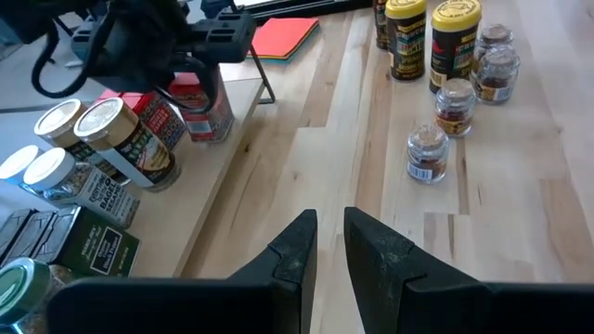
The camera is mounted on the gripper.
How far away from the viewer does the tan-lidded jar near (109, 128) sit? around 30.3cm
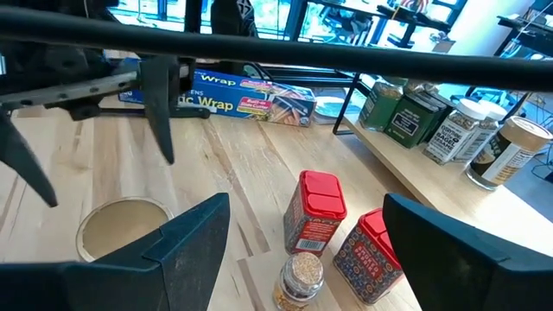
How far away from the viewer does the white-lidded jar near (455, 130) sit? around 44.9cm
